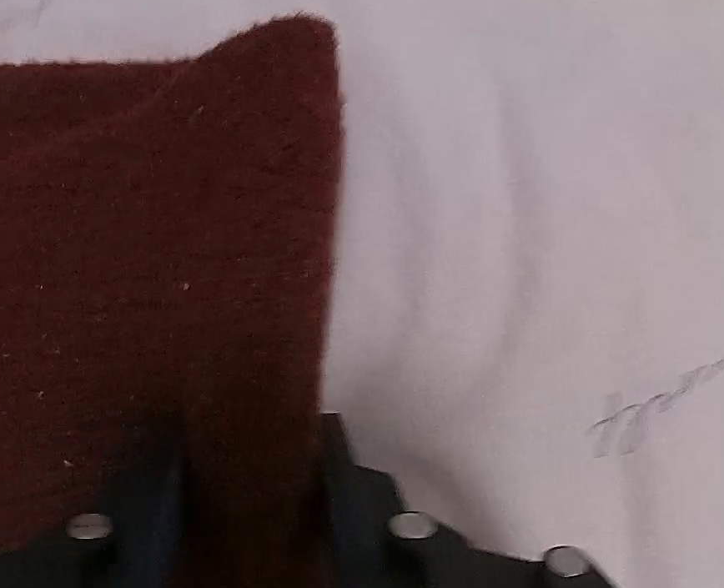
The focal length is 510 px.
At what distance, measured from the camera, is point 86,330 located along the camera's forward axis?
0.108 m

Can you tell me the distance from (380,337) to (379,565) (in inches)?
2.51

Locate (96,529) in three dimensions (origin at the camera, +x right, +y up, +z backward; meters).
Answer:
(-0.040, -0.038, -0.067)

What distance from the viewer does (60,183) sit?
116mm

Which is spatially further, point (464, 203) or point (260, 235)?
point (464, 203)

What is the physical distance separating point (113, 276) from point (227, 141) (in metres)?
0.042

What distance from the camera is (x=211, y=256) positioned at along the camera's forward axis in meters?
0.108

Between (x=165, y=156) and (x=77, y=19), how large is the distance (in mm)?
101

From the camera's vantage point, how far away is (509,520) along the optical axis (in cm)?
11.7

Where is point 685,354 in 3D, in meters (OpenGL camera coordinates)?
(0.097, -0.017, -0.130)

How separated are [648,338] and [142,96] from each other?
0.162 m

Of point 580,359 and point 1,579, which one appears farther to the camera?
point 580,359

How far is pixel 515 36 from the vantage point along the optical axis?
155 mm

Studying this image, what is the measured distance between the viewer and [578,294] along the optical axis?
0.437 ft

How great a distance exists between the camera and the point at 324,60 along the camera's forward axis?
0.366ft

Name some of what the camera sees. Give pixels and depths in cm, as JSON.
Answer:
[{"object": "sweater", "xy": [16, 266], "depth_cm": 11.0}, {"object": "pale bedsheet", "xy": [600, 139], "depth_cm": 14.7}]

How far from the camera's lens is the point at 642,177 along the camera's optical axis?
5.67 inches

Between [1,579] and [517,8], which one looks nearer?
[1,579]
